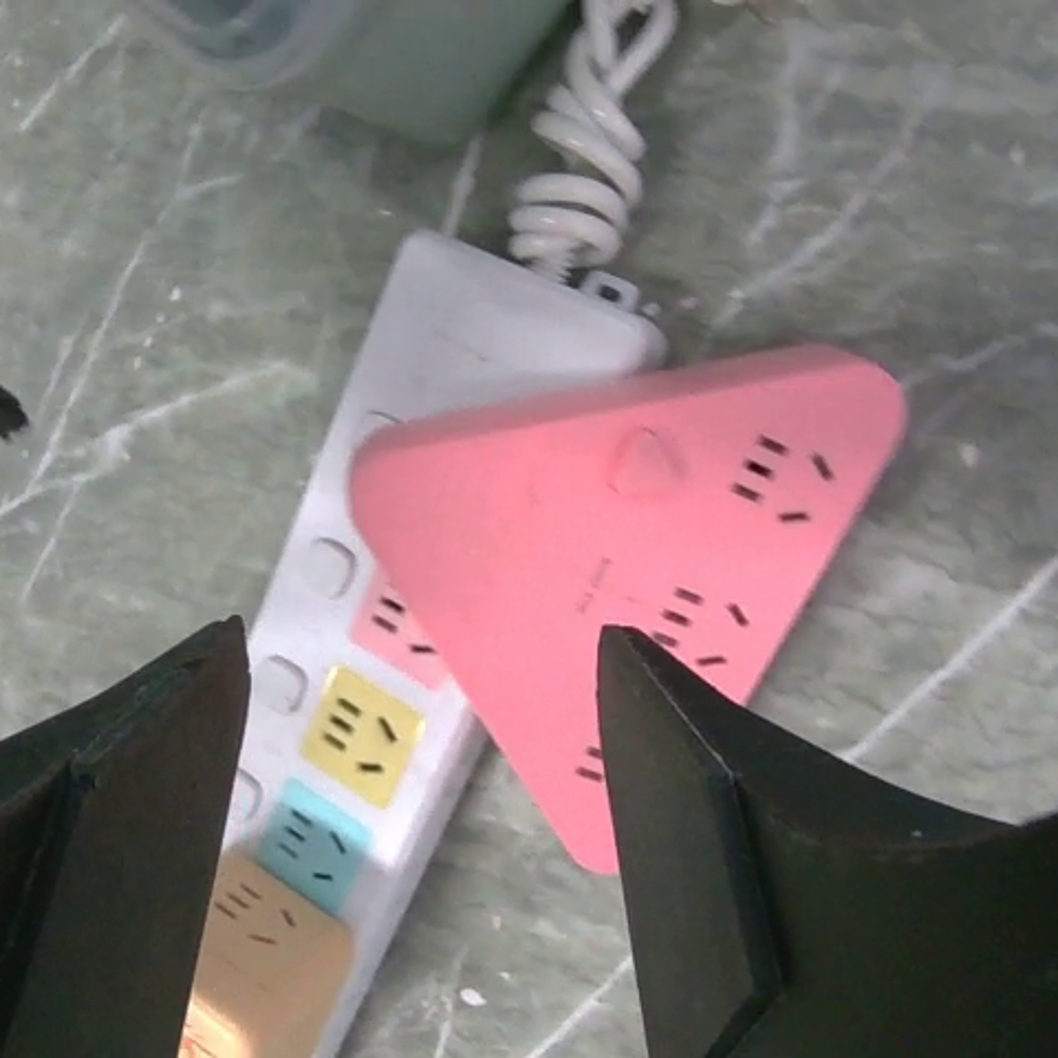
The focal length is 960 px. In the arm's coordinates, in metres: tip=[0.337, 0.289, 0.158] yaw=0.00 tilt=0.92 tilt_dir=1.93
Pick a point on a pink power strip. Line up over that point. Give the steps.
Pink power strip: at (640, 501)
Spot straight below the gripper: (603, 587)
Offset right in the picture: about 0.009 m
Offset up in the picture: about 0.021 m
Picture right, in the arm's axes = (cos(yaw), sin(yaw)) = (cos(0.00), sin(0.00)) = (1.000, 0.000)
Picture up, in the arm's axes = (-sin(yaw), cos(yaw)) = (0.000, 1.000)
Move = offset right * picture right + offset up * picture up = 0.009 * (1.000, 0.000) + 0.021 * (0.000, 1.000) = (0.009, 0.021) m
Target = tip + move = (0.337, 0.289) + (0.009, 0.021) = (0.346, 0.310) m
Length of the move = sqrt(0.009^2 + 0.021^2) = 0.023 m
Already lined up (within 0.02 m)? 0.023 >= 0.02, so no
